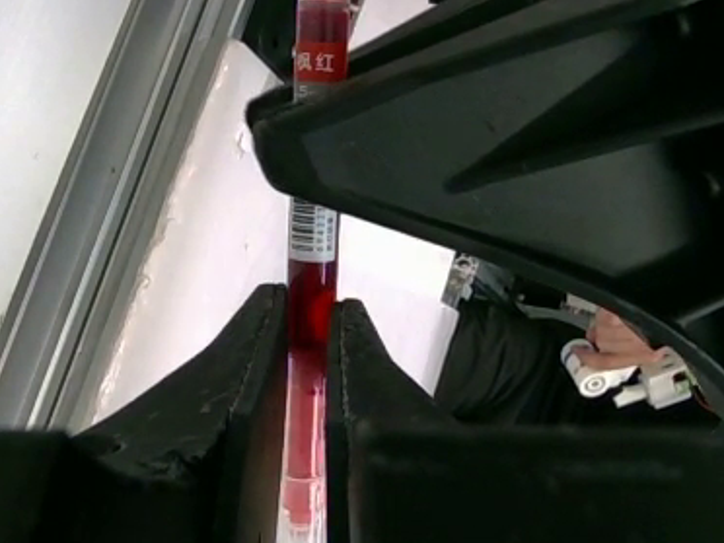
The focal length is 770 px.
1. Depth reading at pixel (623, 501) (mm)?
33mm
2. Depth check: is pixel (203, 121) in front of pixel (18, 287) from the camera's point of view?
No
3. Say whether pixel (370, 84) sits closer to the lens than pixel (131, 289) does.
Yes
